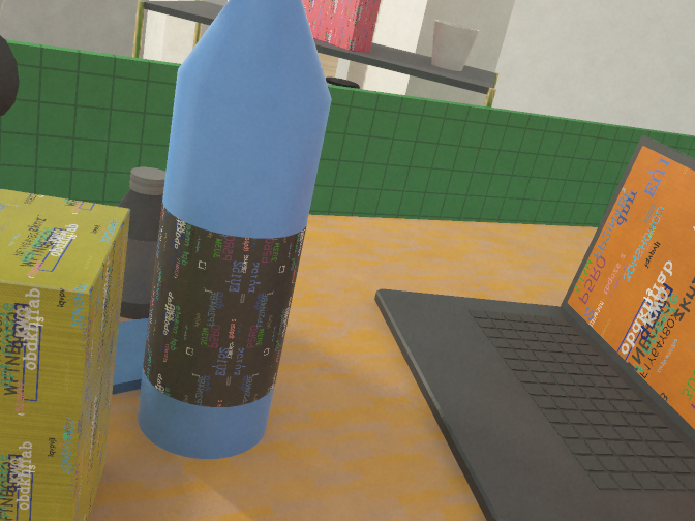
Input: What is the direct line distance between the spot at 395,354 and the laptop near 643,361? Answer in a sentence.
Output: The distance is about 22.9 centimeters.
Input: What's the camera depth reading for the box near 19,360? Tell me briefly.
Output: Roughly 30.2 centimeters.
Input: I want to know how far the spot at 3,437 is from the camera. Answer in a sentence.
Output: Its depth is about 31.6 centimeters.
Input: What distance is the spot at 137,189 from the camera at? Tell me briefly.
Output: About 57.8 centimeters.
Input: Quick one: the spot at 74,437 or the laptop near 643,361, which is farther out from the camera? Answer in a sentence.
Output: The laptop near 643,361 is further.
Input: What depth does the camera see the spot at 417,49 at? Tell me briefly.
Output: Somewhere near 175.8 centimeters.
